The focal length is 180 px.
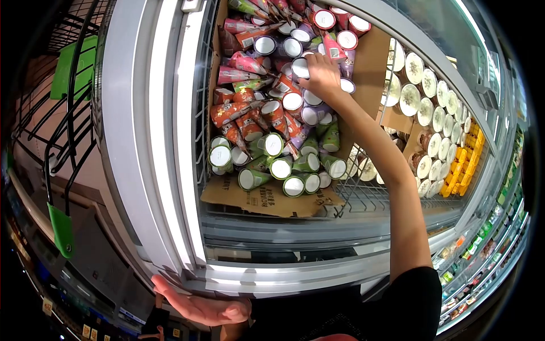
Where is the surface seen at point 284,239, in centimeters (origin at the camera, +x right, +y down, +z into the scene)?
(3.7, 16.9, 40.8)

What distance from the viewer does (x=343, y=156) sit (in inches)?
18.72

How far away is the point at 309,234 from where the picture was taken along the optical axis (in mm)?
421

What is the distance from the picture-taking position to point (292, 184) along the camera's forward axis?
1.550 feet

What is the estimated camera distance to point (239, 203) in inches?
15.86

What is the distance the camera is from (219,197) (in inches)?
15.83

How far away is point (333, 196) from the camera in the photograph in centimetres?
48.9

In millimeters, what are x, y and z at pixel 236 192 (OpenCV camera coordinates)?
(-84, 58, 442)

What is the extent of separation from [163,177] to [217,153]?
11.47 inches

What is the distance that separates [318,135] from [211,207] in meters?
0.399

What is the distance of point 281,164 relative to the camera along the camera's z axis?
472 millimetres

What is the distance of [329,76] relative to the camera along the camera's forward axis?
0.308 m

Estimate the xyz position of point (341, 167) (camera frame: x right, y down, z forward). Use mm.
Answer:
(197, -8, 450)

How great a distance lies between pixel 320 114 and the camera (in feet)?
1.427

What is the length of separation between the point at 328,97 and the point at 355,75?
19.4 cm

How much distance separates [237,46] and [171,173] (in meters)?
0.442
